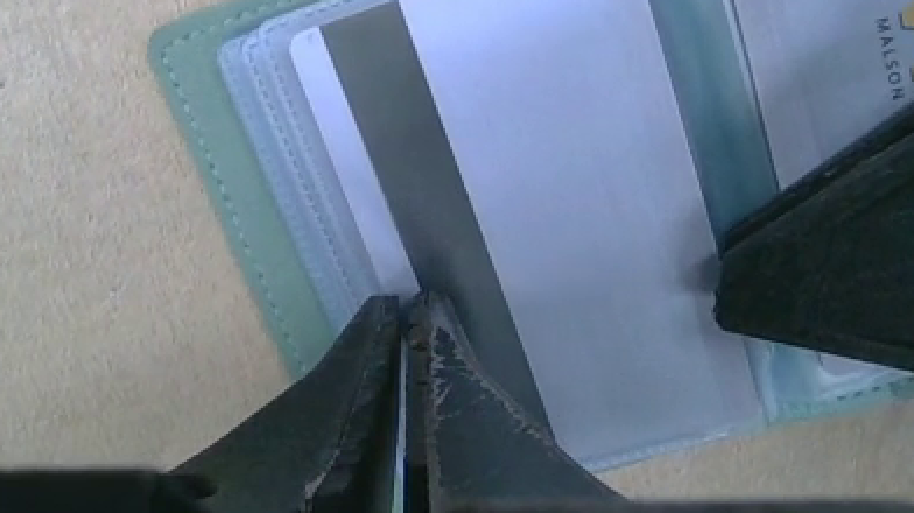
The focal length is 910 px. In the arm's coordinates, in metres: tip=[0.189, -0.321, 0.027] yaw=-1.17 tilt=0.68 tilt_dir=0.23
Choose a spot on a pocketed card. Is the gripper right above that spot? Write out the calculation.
Pocketed card: pixel (500, 122)
Going straight down, the gripper lands at: (397, 286)
Error right in the image ≈ 0.015 m
Error up in the image ≈ 0.031 m
Image right, in the arm's axes = (cos(yaw), sin(yaw)) = (cos(-1.17), sin(-1.17)) = (0.390, -0.921)
Image up, in the arm's axes = (-sin(yaw), cos(yaw)) = (0.921, 0.390)
Move = error right × image right + error up × image up = 0.015 × (0.390, -0.921) + 0.031 × (0.921, 0.390) = (0.034, -0.002) m
New position = tip + move = (0.189, -0.321) + (0.034, -0.002) = (0.223, -0.323) m
Distance to move = √(0.034² + (-0.002)²) = 0.034 m
Lined up (within 0.02 m)? 0.034 ≥ 0.02, so no
